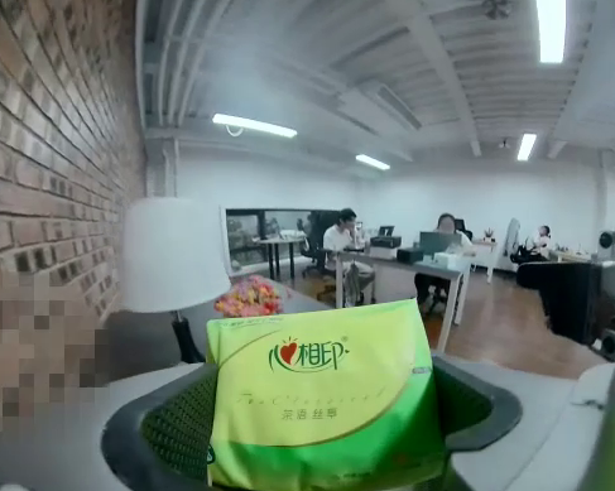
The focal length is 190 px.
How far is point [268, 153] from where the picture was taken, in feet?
About 10.9 feet
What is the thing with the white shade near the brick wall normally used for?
Giving light
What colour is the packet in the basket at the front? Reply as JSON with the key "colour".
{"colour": "green"}
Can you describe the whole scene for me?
This is an open office with a brick wall on the left, white walls and strip lights on the ceiling. A few people sit at desks in the background. In the foreground, a packet with Chinese writing sits in a dark basket, with a lamp and some colourful flowers behind it.
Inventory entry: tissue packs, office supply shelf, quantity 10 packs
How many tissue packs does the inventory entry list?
10 packs
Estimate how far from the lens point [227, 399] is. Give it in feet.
About 0.3 feet
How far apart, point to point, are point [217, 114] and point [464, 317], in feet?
About 12.6 feet
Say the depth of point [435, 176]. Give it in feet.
About 12.5 feet
